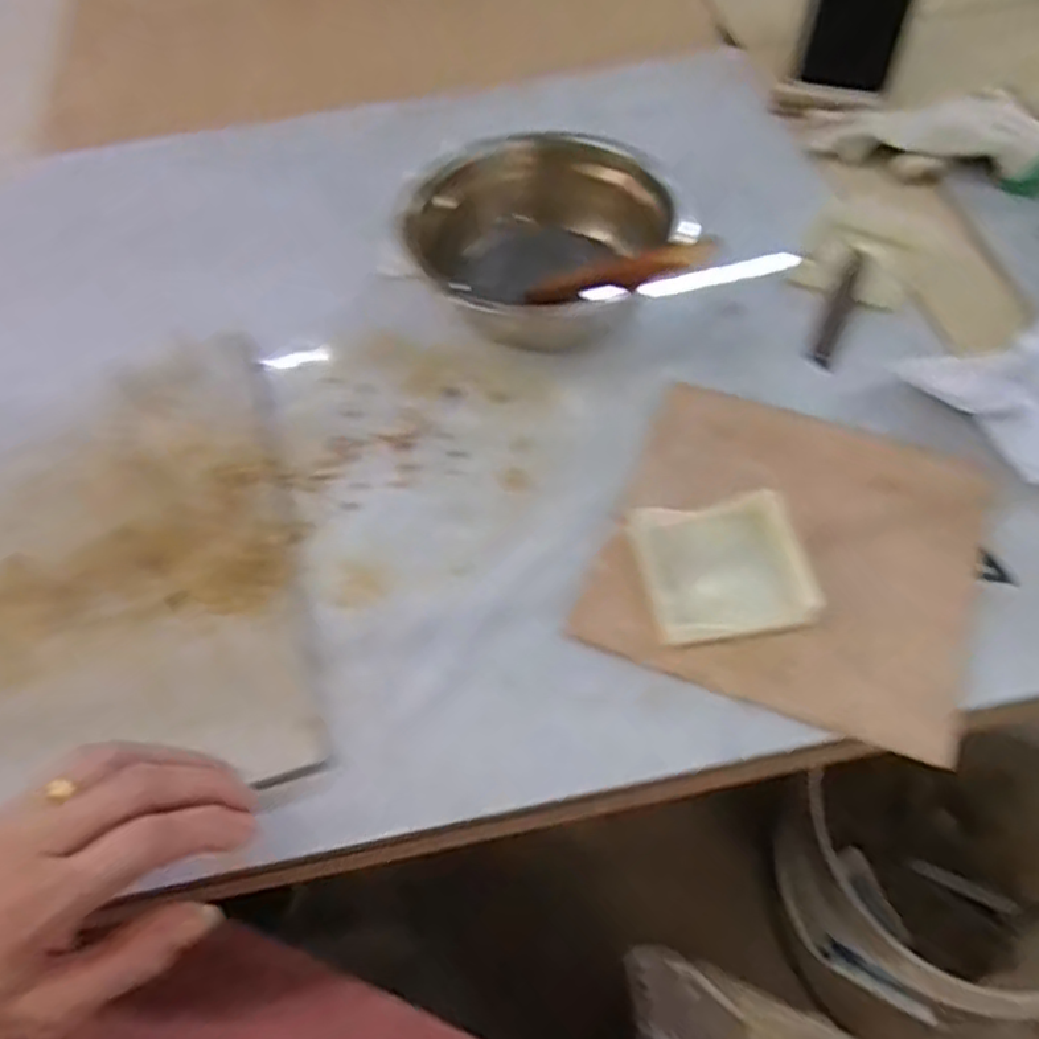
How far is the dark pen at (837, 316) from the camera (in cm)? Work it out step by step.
Edge pixels: (861, 251), (816, 364)
Actual size parallel to the image plane ≈ 7.6 cm
Size in the image = √((861 - 816)² + (364 - 251)²) = 122 px
Focal length ≈ 850 px
Distance = focal length · actual size / size in the image = 850 · 7.6 / 122 = 53.0 cm
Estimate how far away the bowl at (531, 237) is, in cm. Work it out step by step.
Edge pixels: (471, 327), (643, 154)
Actual size parallel to the image plane ≈ 15.8 cm
Size in the image = √((643 - 471)² + (327 - 154)²) = 244 px
Distance = focal length · actual size / size in the image = 850 · 15.8 / 244 = 55.0 cm
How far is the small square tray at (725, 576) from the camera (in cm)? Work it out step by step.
Edge pixels: (642, 582), (807, 555)
Actual size parallel to the image plane ≈ 8.4 cm
Size in the image = √((807 - 642)² + (582 - 555)²) = 167 px
Distance = focal length · actual size / size in the image = 850 · 8.4 / 167 = 42.8 cm
